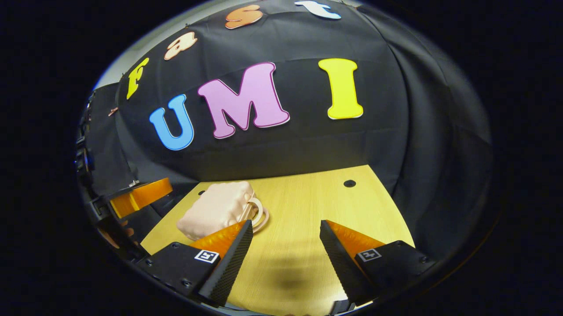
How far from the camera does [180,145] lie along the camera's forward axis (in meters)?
0.62

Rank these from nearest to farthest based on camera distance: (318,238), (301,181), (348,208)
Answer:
(318,238), (348,208), (301,181)

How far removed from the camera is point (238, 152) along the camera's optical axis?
2.154ft

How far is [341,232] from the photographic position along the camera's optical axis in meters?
0.11

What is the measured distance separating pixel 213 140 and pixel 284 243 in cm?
58.4

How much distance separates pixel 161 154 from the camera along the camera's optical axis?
0.65 m

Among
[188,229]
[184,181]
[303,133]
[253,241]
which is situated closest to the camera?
[188,229]

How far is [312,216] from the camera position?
46.3 cm

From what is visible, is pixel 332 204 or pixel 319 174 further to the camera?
pixel 319 174

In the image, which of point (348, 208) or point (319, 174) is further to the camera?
point (319, 174)

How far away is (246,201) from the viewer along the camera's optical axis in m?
0.45

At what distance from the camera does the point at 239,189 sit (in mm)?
468

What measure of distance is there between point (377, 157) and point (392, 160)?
11.9 centimetres

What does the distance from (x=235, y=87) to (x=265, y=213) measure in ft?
1.91

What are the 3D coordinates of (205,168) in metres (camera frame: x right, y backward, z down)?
(-0.450, -0.739, 0.047)

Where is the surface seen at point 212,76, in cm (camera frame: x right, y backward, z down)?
(-30.5, -44.8, -42.1)

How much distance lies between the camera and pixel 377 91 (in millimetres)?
452

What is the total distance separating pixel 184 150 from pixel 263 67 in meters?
0.63

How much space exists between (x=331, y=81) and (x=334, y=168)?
1.555 feet

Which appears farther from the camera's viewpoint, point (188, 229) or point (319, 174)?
point (319, 174)

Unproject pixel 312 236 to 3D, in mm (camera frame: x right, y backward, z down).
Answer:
(94, -376, 267)

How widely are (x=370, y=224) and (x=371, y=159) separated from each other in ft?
1.38

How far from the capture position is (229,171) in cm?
74.2
